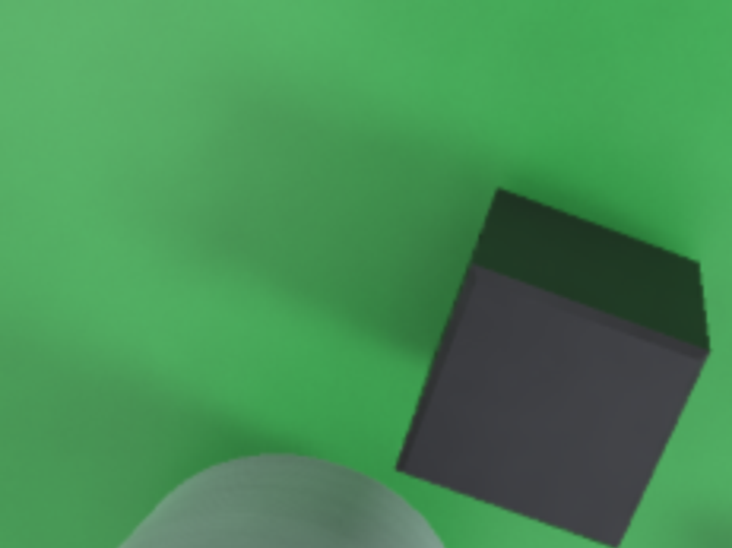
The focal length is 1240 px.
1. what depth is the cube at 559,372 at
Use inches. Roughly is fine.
Somewhere near 6 in.
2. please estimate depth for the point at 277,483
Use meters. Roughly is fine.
The camera is 0.19 m from the point at 277,483.
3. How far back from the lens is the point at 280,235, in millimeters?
I'd say 182 mm.
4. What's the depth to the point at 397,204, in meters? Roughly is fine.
Roughly 0.18 m from the viewpoint.
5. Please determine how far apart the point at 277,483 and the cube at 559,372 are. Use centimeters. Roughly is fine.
It comes to 6 cm.
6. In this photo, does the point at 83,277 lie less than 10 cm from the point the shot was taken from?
No.
